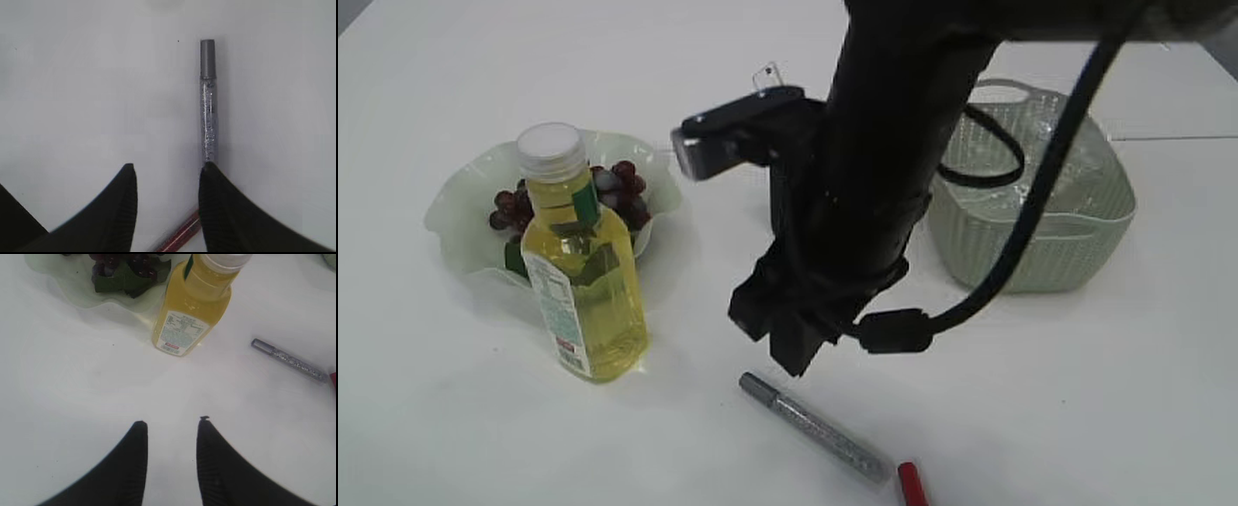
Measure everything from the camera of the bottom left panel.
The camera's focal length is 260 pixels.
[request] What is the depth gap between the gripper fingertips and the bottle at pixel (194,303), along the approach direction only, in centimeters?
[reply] 13.5
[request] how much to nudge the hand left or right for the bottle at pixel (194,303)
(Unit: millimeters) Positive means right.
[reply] 20
